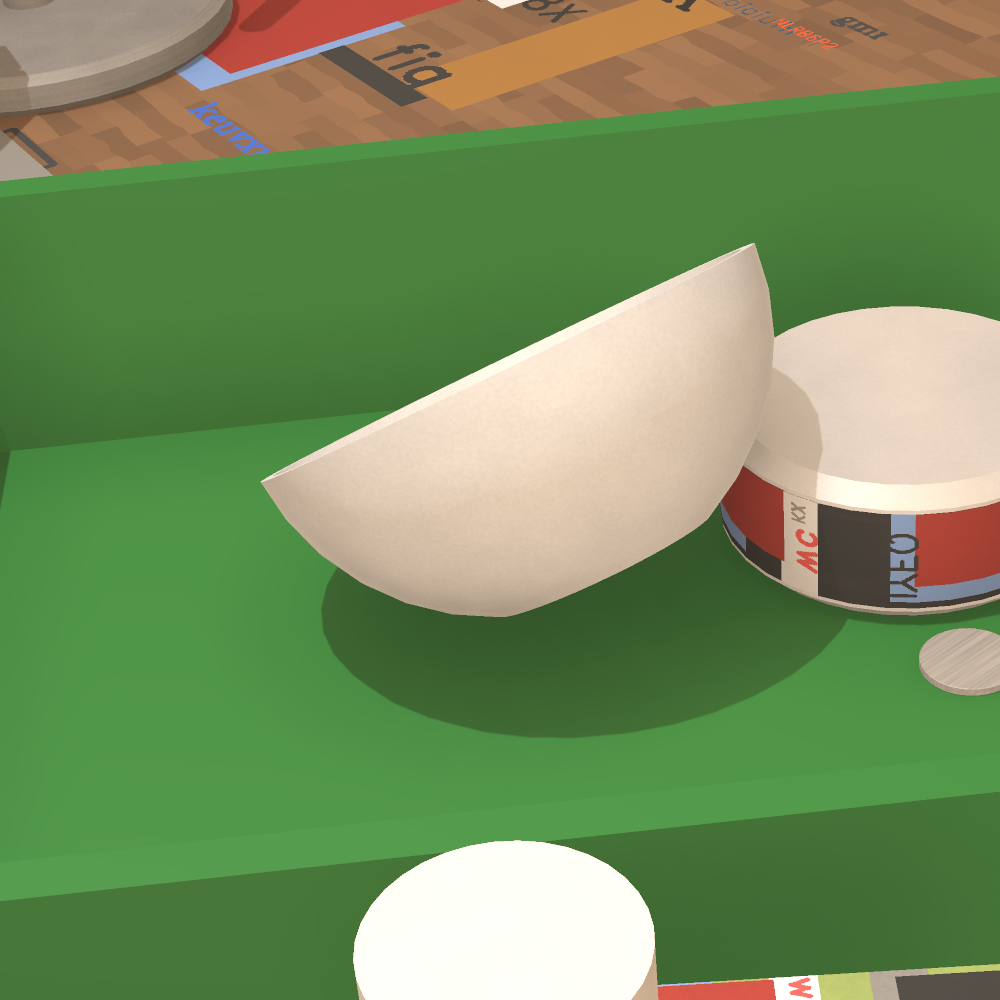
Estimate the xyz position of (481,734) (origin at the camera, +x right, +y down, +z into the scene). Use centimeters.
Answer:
(-0.4, 5.0, 51.6)

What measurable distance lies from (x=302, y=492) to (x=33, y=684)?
0.091 m

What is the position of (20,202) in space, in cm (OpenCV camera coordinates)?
(-11.6, -7.2, 58.8)

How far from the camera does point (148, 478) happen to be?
0.611 m

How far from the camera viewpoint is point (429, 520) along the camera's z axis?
481 millimetres

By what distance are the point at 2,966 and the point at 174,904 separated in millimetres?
30

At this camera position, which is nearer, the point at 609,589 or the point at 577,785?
the point at 577,785

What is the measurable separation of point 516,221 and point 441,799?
6.53 inches

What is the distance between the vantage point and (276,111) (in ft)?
2.607

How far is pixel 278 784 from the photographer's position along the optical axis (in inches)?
20.00

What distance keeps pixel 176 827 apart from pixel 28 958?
114 mm

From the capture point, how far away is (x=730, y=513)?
55.5 cm

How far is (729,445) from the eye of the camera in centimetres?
49.8

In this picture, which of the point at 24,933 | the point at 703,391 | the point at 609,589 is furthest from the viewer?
the point at 609,589

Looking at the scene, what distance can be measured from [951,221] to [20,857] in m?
0.280

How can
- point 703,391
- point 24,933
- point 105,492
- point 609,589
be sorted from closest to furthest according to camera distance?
point 24,933
point 703,391
point 609,589
point 105,492

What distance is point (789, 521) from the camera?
1.750 ft

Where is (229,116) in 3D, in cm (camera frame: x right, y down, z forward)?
(-8.9, -12.6, 79.4)

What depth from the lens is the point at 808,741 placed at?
506 millimetres

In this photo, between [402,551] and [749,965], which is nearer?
[749,965]

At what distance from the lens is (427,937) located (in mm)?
241

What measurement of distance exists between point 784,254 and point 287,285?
0.125 m
